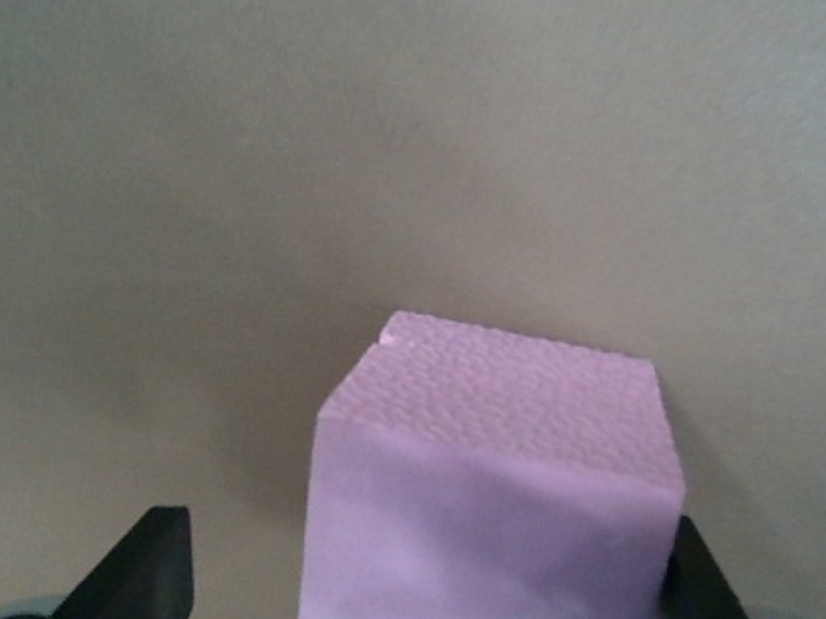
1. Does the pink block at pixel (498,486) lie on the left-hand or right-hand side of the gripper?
right
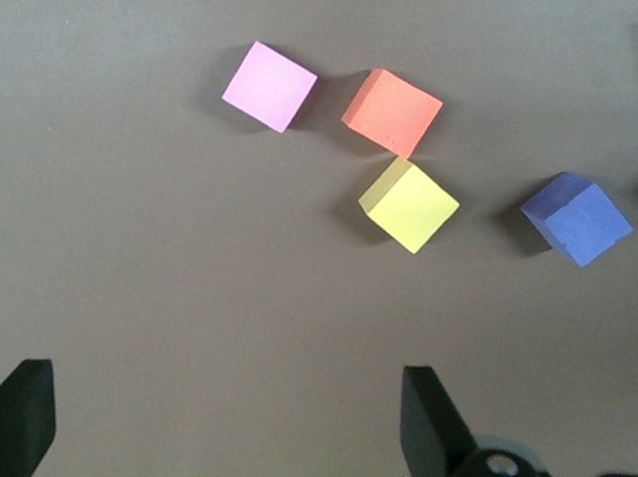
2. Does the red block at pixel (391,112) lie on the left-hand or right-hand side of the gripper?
right
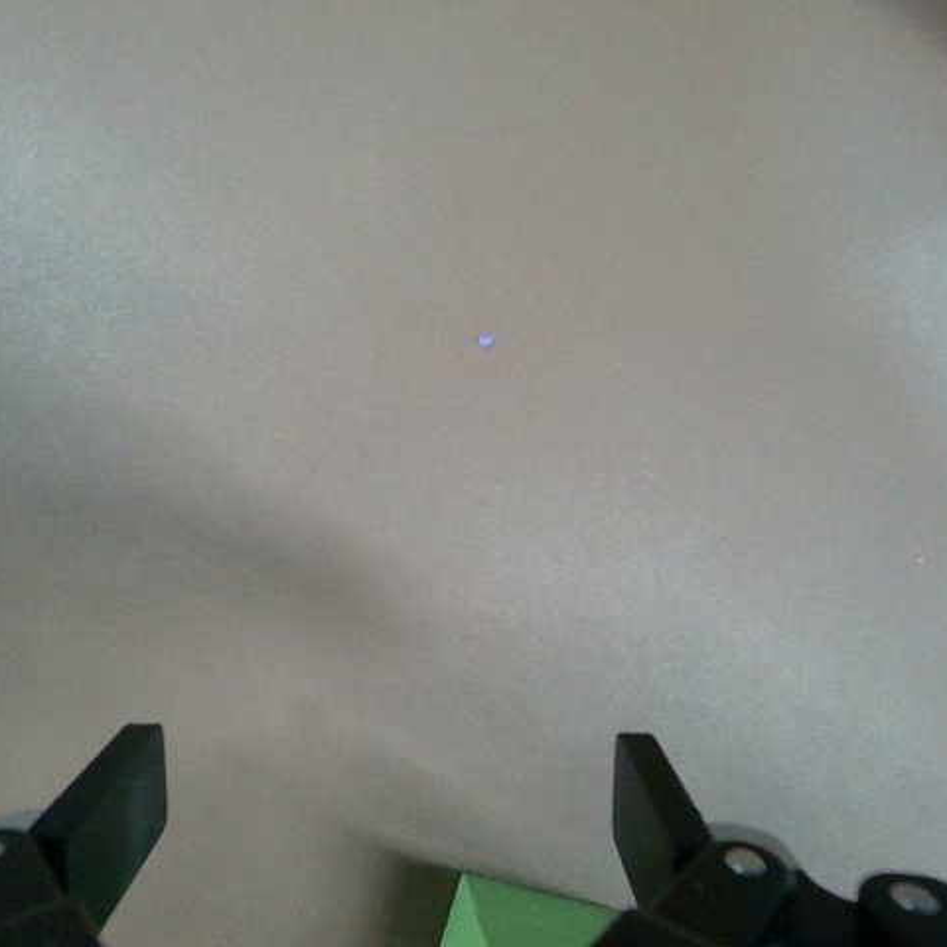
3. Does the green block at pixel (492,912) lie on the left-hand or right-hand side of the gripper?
right
